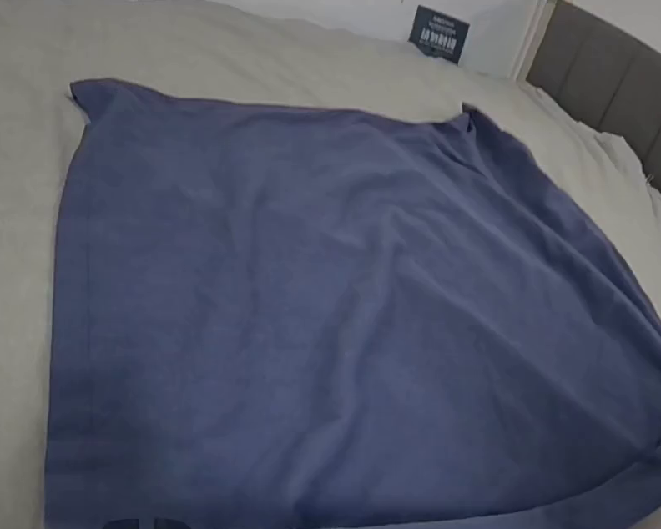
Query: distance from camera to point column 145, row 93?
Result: From where the picture was taken, point column 145, row 93 is about 399 millimetres away.
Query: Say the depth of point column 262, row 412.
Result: The camera is separated from point column 262, row 412 by 224 millimetres.
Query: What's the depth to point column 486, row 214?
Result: Measured from the camera, point column 486, row 214 is 486 millimetres away.
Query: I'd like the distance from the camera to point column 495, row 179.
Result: From the lens, point column 495, row 179 is about 552 millimetres away.
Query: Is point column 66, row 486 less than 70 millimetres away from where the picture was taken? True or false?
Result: False.
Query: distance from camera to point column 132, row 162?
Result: From the viewpoint of this photo, point column 132, row 162 is 329 millimetres away.
